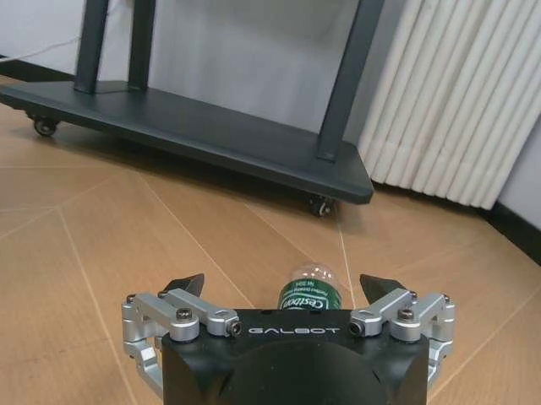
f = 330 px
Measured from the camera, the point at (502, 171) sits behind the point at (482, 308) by 0.328 meters.
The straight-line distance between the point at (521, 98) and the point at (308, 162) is 0.533 meters.
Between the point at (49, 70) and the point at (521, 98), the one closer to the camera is the point at (521, 98).
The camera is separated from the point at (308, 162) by 0.609 meters.
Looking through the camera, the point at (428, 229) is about 0.698 meters away.
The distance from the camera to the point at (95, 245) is 0.382 meters.
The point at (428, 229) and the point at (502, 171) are 0.283 meters apart.
